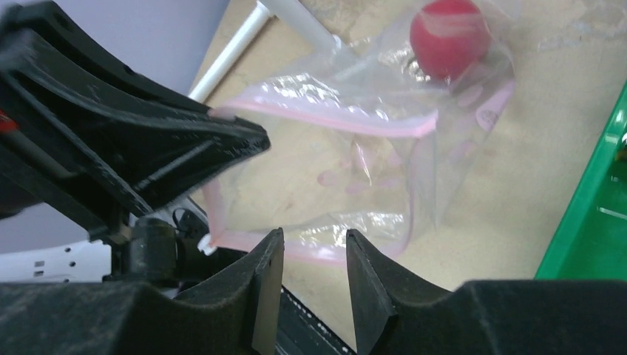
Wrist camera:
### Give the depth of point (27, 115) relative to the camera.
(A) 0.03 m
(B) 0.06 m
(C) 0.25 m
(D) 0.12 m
(D)

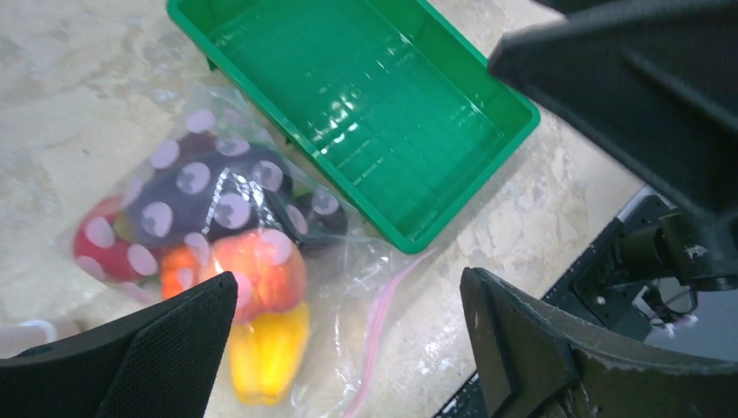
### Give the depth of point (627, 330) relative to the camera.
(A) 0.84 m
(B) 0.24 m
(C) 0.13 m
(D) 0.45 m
(D)

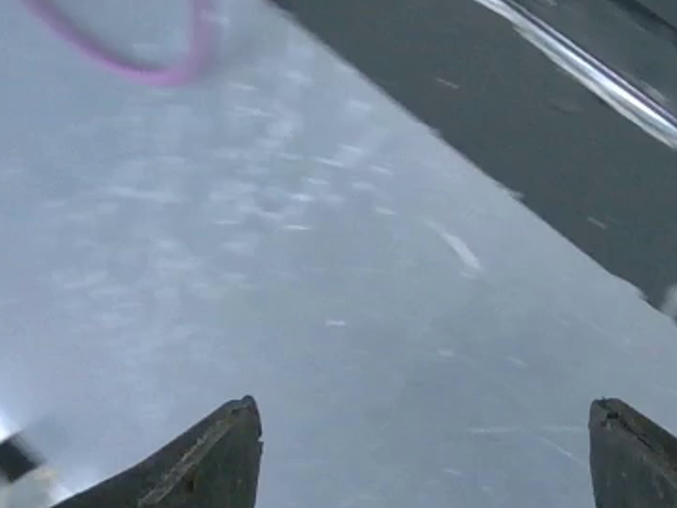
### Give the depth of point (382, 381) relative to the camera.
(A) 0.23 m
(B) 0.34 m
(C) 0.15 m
(B)

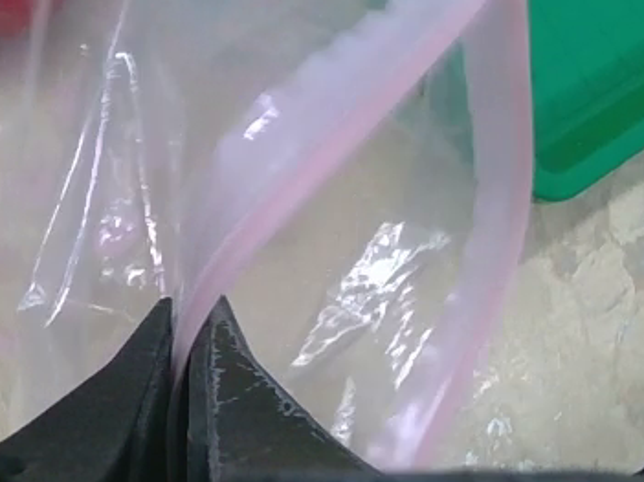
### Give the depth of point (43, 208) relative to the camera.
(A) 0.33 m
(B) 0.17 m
(A)

